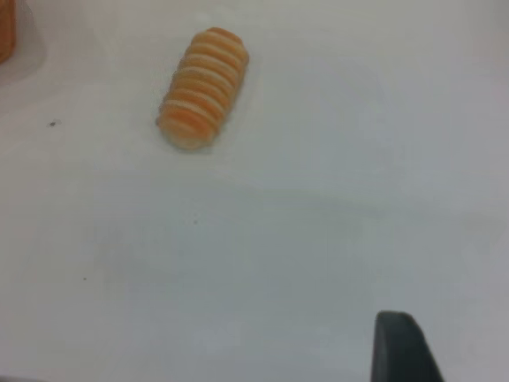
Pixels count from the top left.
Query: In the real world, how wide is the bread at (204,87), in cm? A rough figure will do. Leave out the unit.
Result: 6
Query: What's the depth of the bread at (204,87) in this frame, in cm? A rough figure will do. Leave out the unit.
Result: 51
